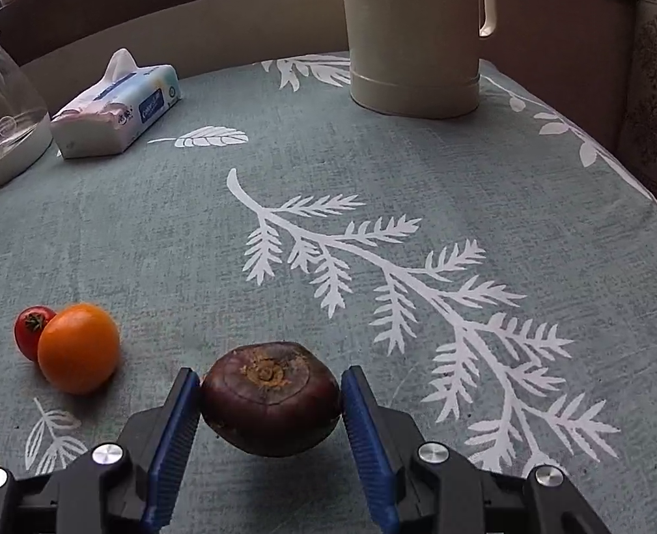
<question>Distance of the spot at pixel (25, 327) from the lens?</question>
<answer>It's 151 millimeters away.</answer>
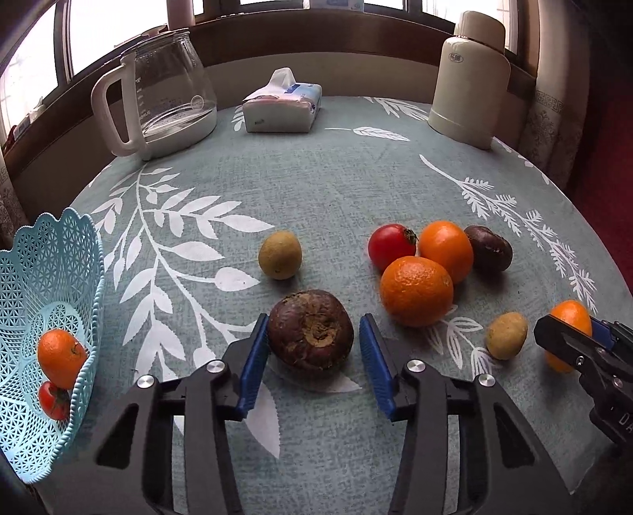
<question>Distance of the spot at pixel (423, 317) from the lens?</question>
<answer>It's 108 millimeters away.</answer>
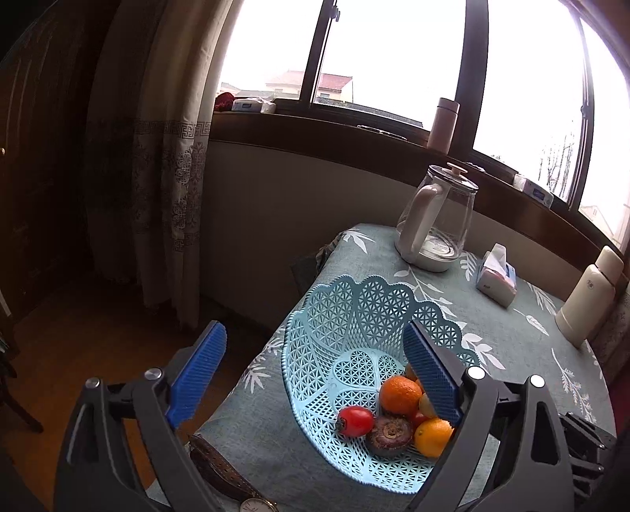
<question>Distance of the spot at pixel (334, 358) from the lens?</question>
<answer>It's 223 millimeters away.</answer>
